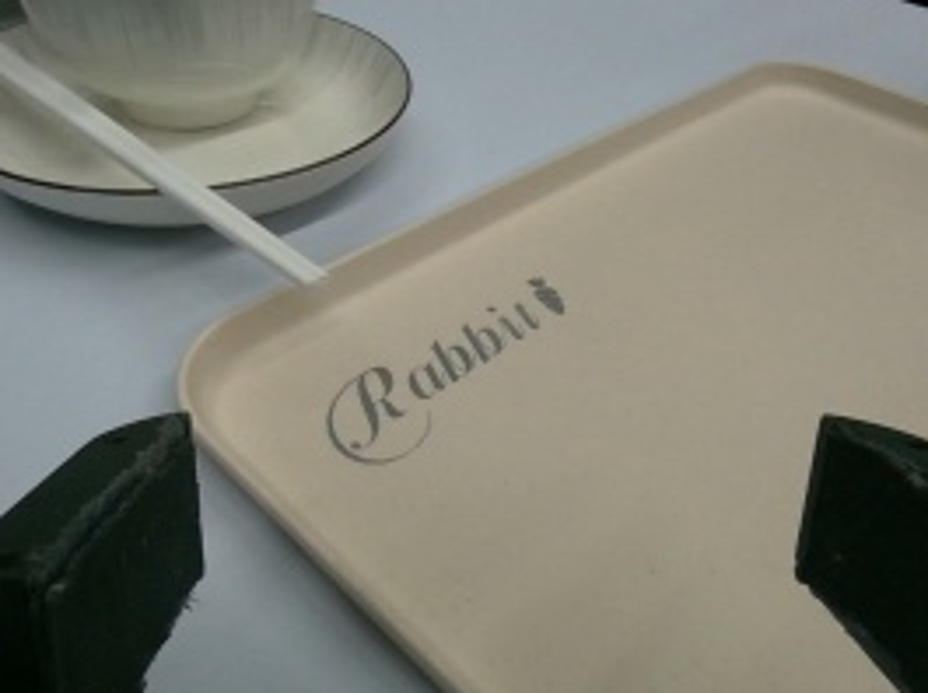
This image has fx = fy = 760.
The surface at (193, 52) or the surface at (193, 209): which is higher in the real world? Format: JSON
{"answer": "surface at (193, 52)"}

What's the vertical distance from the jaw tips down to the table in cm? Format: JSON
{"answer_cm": 7.9}

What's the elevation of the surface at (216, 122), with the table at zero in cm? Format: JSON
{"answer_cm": 1.6}

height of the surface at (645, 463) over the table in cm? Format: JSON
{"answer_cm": 0.0}

